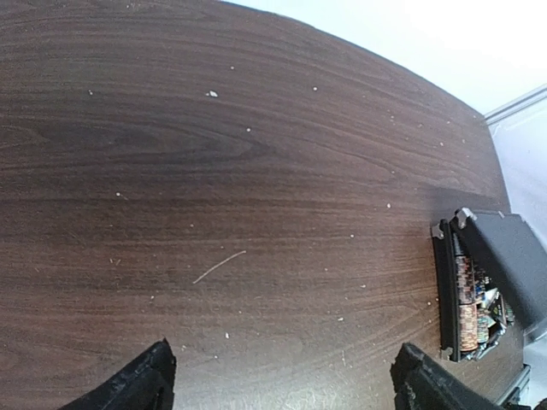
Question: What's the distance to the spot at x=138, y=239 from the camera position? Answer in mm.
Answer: 218

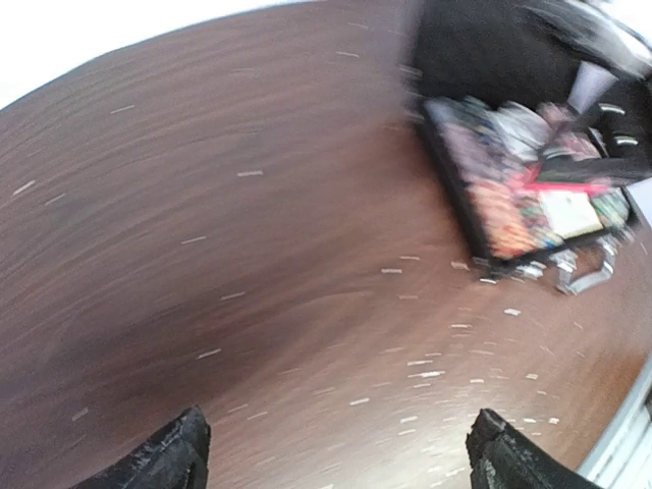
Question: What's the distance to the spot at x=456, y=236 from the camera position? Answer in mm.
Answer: 310

